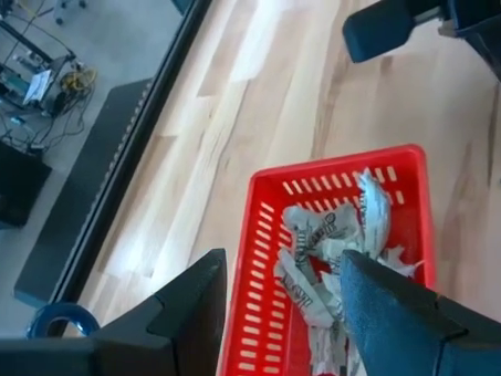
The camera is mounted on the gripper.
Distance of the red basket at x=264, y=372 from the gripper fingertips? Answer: That's about 14.5 centimeters.
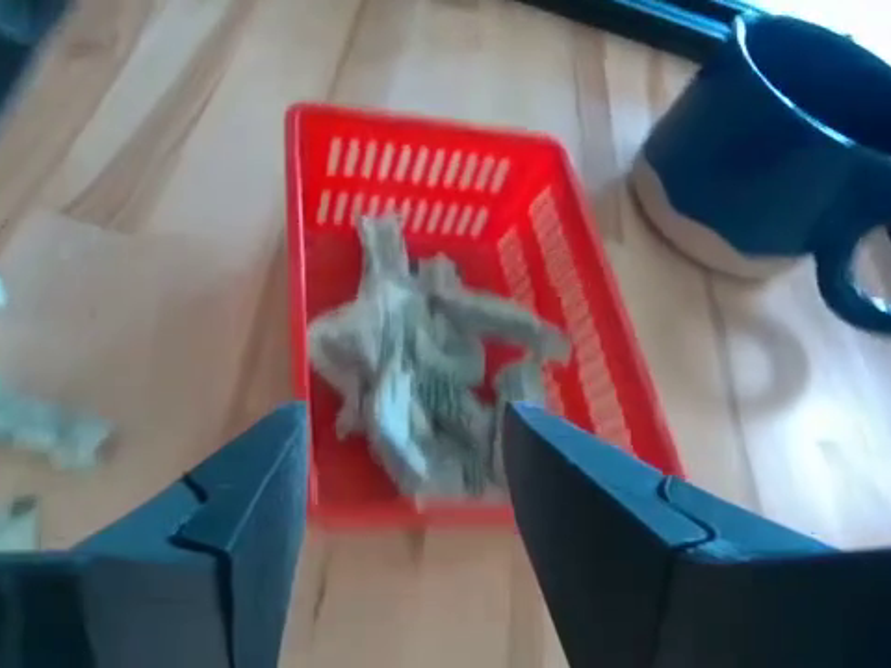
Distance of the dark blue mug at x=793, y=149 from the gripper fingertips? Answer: That's about 24.0 centimeters.
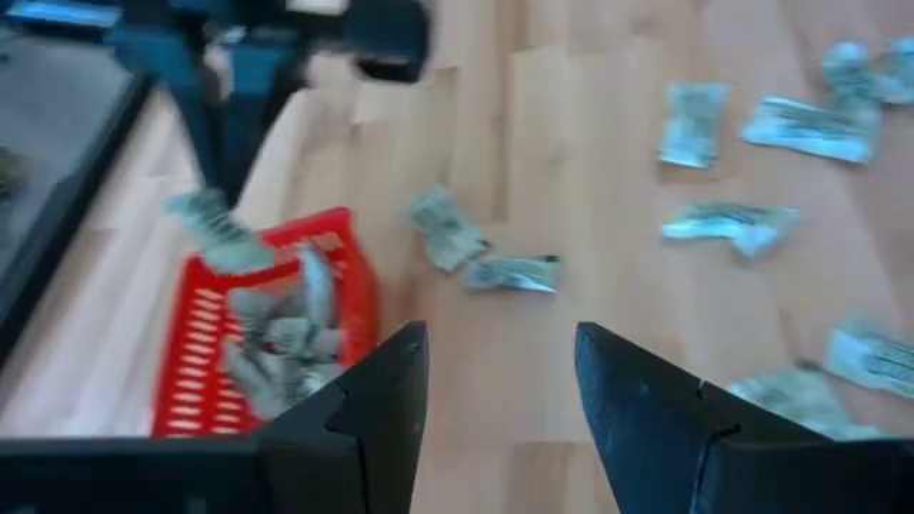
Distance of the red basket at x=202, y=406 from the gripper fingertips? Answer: That's about 21.7 centimeters.
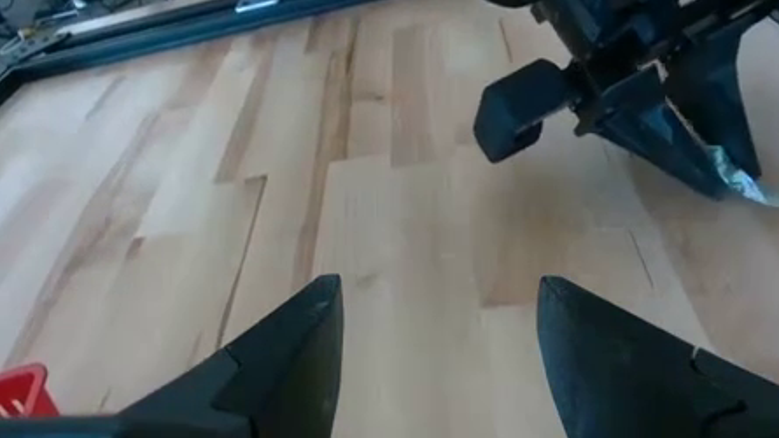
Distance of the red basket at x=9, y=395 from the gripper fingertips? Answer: That's about 20.8 centimeters.
